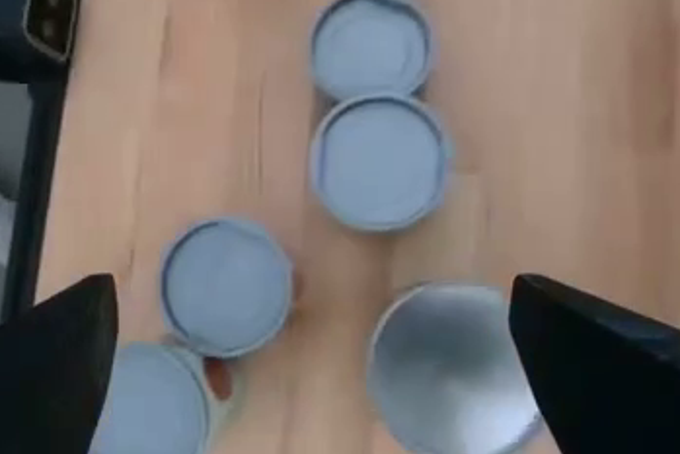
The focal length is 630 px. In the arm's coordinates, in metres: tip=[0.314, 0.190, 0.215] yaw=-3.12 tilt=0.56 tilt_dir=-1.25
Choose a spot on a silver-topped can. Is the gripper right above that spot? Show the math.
Silver-topped can: pixel (449, 375)
Where the gripper would land: (364, 299)
Gap right in the image ≈ 0.032 m
Gap up in the image ≈ -0.028 m
Image right, in the arm's axes = (cos(yaw), sin(yaw)) = (cos(-3.12), sin(-3.12)) = (-1.000, -0.022)
Image up, in the arm's axes = (-sin(yaw), cos(yaw)) = (0.022, -1.000)
Move = gap right × image right + gap up × image up = 0.032 × (-1.000, -0.022) + (-0.028) × (0.022, -1.000) = (-0.033, 0.027) m
New position = tip + move = (0.314, 0.190) + (-0.033, 0.027) = (0.281, 0.217) m
Length of the move = √((-0.033)² + 0.027²) = 0.043 m
Lined up (within 0.02 m)? 0.043 ≥ 0.02, so no
